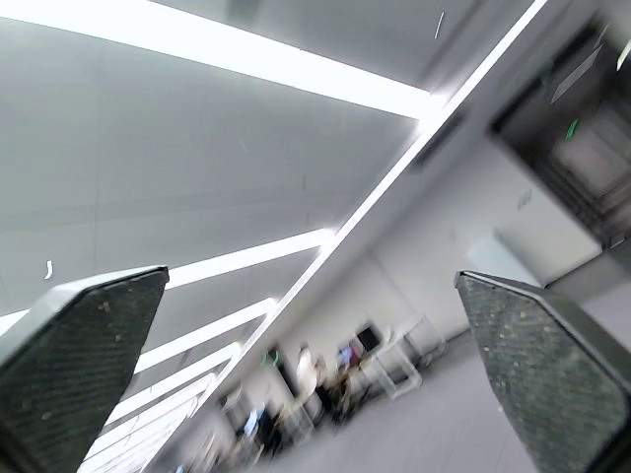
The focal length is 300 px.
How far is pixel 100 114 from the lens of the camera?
1.352 metres

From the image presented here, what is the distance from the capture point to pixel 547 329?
0.060m

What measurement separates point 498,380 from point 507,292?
22 millimetres

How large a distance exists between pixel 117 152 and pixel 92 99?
10.99 inches

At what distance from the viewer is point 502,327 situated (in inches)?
2.88

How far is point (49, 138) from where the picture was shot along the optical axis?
1299 mm

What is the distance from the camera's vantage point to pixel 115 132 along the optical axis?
4.744 ft

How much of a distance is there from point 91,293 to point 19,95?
1642 mm

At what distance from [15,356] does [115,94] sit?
1.692 m

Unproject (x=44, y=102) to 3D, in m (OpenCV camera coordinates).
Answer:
(-1.091, -0.617, 1.197)

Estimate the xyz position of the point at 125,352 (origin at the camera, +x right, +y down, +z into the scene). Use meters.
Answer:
(-0.046, 0.024, 0.073)

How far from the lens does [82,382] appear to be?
5.8 cm

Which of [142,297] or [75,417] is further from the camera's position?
[142,297]

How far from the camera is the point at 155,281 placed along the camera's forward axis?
8.7 cm

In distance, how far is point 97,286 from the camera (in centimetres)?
6.6

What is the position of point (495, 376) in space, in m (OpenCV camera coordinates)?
(0.046, 0.031, 0.076)

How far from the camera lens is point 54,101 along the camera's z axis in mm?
1214

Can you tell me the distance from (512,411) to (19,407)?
3.84 inches

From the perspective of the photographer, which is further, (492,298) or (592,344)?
(492,298)

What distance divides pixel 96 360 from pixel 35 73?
1617 mm

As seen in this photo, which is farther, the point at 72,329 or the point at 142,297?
the point at 142,297
